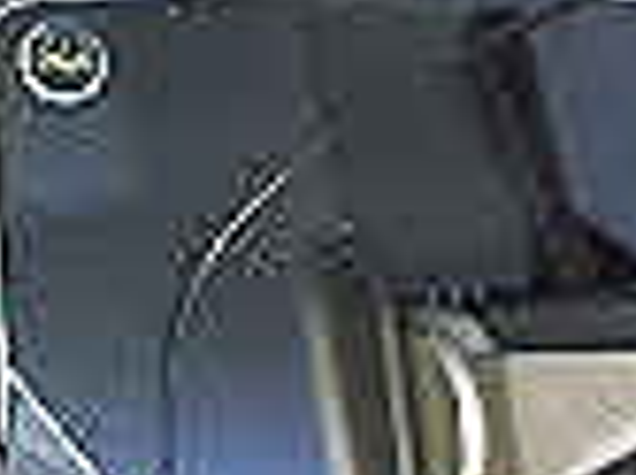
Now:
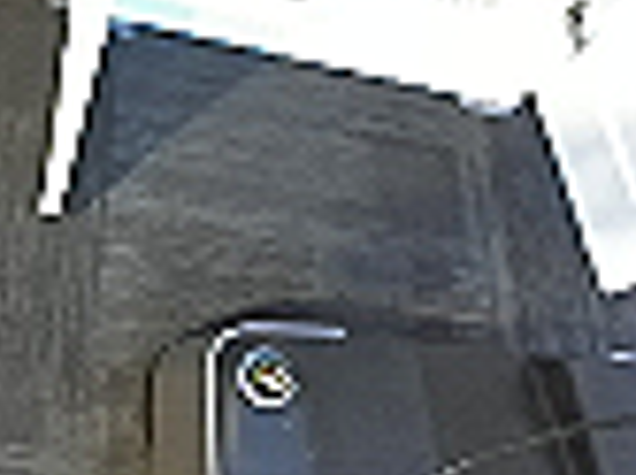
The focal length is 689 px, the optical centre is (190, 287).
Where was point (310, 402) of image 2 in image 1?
[130, 88]
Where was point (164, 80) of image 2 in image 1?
out of view
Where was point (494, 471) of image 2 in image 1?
[411, 163]
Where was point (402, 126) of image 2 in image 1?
out of view
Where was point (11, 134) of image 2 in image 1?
out of view
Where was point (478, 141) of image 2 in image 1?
out of view
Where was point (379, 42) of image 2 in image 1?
out of view
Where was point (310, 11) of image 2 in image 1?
out of view
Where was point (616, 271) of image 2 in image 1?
out of view
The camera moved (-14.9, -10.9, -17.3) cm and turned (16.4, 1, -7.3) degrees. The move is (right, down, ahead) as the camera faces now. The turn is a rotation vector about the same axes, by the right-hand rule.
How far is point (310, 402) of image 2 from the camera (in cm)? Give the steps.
In image 1: (130, 88)
Lens distortion: small
Corrected for the turn = (130, 88) rotated by (-16.4, -1, 7.3) degrees = (133, 283)
Disparity in x = 133 − 310 = -177 px
Pixels from centre = 133 − 190 = -57 px
Depth = (focal length × move right − pixels from centre × move ahead) / disparity = (689 × (-14.9) − (-57) × (-17.3)) / (-177) = (-10266.1 − 986.1) / (-177) = -11252.2 / (-177) = 63.6 cm
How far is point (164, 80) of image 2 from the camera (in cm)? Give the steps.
In image 1: out of view, so can't triangulate
Estimated depth ≈ 105.1 cm
